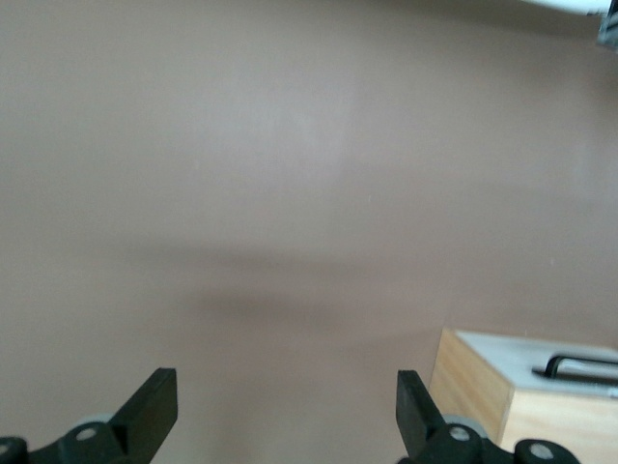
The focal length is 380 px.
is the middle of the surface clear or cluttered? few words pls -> clear, nothing on it
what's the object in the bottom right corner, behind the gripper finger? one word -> box
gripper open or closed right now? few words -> it's open
i need the depth for the white panel seen at 527,356
Report lengths in m. Tell me briefly. -> Roughly 0.590 metres from the viewpoint.
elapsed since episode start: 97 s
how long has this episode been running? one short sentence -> The episode has been running for 97 s.
Next: the spot at pixel 598,406 or the spot at pixel 120,257, which is closer to the camera? Tell me briefly. -> Going with the spot at pixel 598,406.
Say how far the spot at pixel 57,75 is from the spot at pixel 598,406. Report lengths in m. Answer in a sentence. -> I get 0.866 metres.
